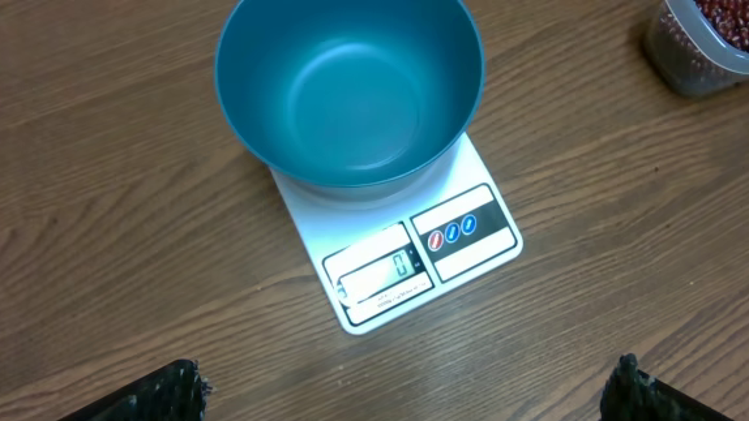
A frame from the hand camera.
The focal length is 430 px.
In this wrist-cam shot, is the container at pixel (702, 65) on the left or the right side of the fingers? Reply in plain English.
For alignment with the container at pixel (702, 65), the direction of travel is right.
The sky-blue bowl at pixel (349, 76) — how much sideways and how much up or down to line up, in cm? Reply in plain English.
To point right at the sky-blue bowl at pixel (349, 76), I need to shift 4.7 centimeters to the left and 3.9 centimeters up.
What's the left-right separation from the fingertips to the white scale at pixel (403, 245), in cm? Reply in plain English.
The lateral offset of the white scale at pixel (403, 245) from the gripper fingertips is 0.5 centimeters to the left.
Identify whether the end effector should move up or down in the wrist image to point at the container at pixel (702, 65). Reply in plain English.
In my own camera frame, to point at the container at pixel (702, 65) I have to go up.
Tell me the distance from the viewpoint to the sky-blue bowl at pixel (349, 76). (Unit: cm) Reply in plain English.
The sky-blue bowl at pixel (349, 76) lies at roughly 32.7 centimeters from the camera.
